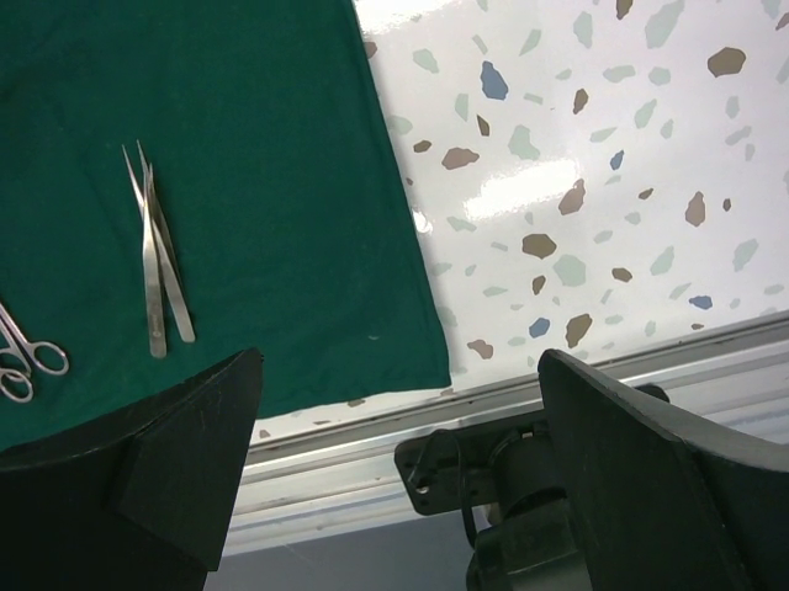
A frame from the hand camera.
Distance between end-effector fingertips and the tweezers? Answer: 22.5 cm.
